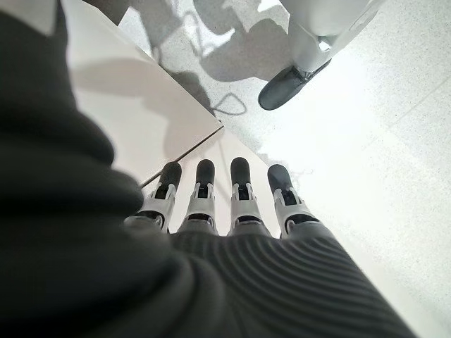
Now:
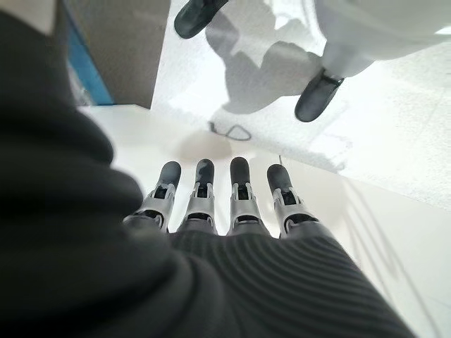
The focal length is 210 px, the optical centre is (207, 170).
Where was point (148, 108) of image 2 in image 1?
[116, 24]
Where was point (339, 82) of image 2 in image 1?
[304, 78]
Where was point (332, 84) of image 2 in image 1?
[298, 78]
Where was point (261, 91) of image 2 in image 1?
[235, 59]
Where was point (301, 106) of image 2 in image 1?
[265, 94]
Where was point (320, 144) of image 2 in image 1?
[267, 136]
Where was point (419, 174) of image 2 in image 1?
[334, 194]
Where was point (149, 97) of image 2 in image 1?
[120, 12]
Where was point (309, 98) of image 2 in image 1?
[275, 88]
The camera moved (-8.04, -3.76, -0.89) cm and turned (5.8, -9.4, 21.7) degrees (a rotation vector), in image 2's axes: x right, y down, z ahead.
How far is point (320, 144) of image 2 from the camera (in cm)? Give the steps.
Match in image 1: (267, 136)
Lens distortion: small
Without the rotation = (267, 136) rotated by (-5.8, 9.4, -21.7) degrees = (290, 129)
Parallax in x = 290 - 320 = -30 px
Pixels from centre = 290 - 207 = 83 px
Depth = (focal length × move right - pixels from centre × move ahead) / parallax = (210 × (-8.04) - 83 × (-0.89)) / (-30) = (-1688.4 - (-73.87)) / (-30) = -1614.53 / (-30) = 53.8 cm
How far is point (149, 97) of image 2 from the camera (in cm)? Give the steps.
Match in image 1: (120, 12)
Lens distortion: small
Without the rotation = (120, 12) rotated by (-5.8, 9.4, -21.7) degrees = (120, 83)
Parallax in x = 120 - 149 = -29 px
Pixels from centre = 120 - 207 = -87 px
Depth = (focal length × move right - pixels from centre × move ahead) / parallax = (210 × (-8.04) - (-87) × (-0.89)) / (-29) = (-1688.4 - 77.43) / (-29) = -1765.83 / (-29) = 60.9 cm
